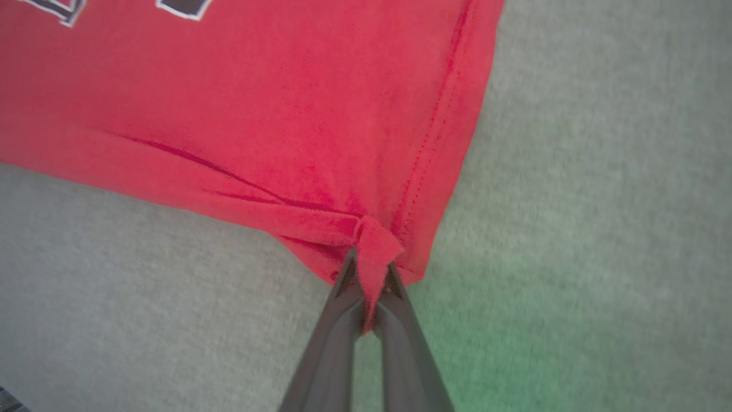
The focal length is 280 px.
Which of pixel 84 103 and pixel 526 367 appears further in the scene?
pixel 84 103

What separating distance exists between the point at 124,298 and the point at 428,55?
173 millimetres

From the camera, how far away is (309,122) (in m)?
0.117

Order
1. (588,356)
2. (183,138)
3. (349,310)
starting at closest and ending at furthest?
(349,310) → (588,356) → (183,138)

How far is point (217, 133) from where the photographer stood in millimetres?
123

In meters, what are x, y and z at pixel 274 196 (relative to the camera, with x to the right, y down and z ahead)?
(-0.037, -0.004, 0.115)

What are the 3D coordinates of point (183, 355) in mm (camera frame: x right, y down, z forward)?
(-79, 64, 120)

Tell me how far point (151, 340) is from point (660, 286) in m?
0.203

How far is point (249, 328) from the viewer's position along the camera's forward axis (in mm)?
115

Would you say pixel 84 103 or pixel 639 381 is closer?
pixel 639 381

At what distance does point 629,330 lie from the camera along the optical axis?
93mm

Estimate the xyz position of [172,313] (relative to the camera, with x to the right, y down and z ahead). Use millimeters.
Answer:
(-85, 47, 123)

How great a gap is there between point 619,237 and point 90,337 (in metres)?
0.233

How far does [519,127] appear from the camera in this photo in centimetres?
10.8

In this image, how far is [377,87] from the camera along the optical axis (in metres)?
0.111

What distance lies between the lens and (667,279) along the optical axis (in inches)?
3.67

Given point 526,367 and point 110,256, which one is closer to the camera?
point 526,367

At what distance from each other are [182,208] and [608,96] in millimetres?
180

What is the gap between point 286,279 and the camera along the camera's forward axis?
114 mm

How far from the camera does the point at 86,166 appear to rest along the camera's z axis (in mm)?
131

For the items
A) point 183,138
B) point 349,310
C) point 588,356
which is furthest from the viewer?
point 183,138

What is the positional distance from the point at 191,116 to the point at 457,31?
12.1 cm

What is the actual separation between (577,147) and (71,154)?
0.226 meters
